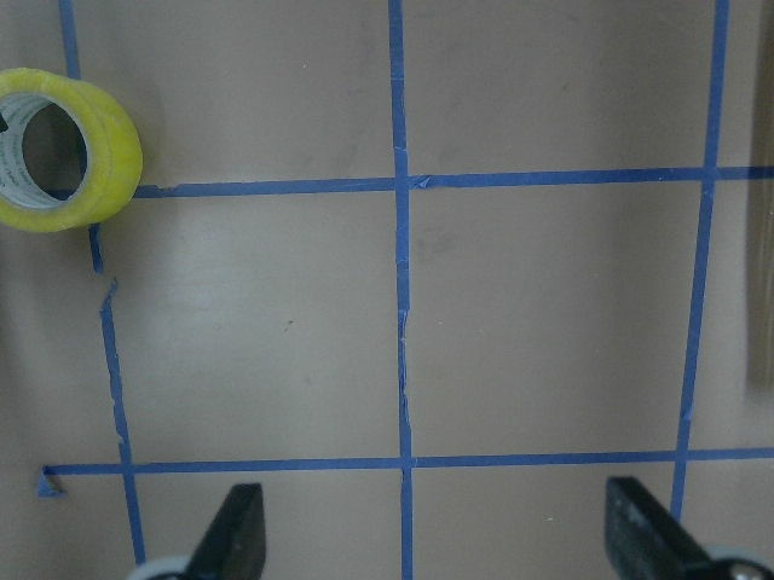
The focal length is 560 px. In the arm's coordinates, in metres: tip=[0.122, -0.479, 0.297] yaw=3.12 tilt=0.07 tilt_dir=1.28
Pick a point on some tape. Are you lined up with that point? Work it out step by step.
Tape: at (28, 90)
Spot straight below the gripper: (412, 303)
Gap right in the picture ≈ -0.258 m
Gap up in the picture ≈ 0.162 m
Picture right, in the arm's axes = (cos(yaw), sin(yaw)) = (cos(3.12), sin(3.12)) = (-1.000, 0.022)
Picture up, in the arm's axes = (-sin(yaw), cos(yaw)) = (-0.022, -1.000)
Move = gap right × picture right + gap up × picture up = -0.258 × (-1.000, 0.022) + 0.162 × (-0.022, -1.000) = (0.254, -0.168) m
Target = tip + move = (0.122, -0.479) + (0.254, -0.168) = (0.376, -0.647) m
Length of the move = √(0.254² + (-0.168)²) = 0.305 m
Lined up (within 0.02 m)? 0.305 ≥ 0.02, so no
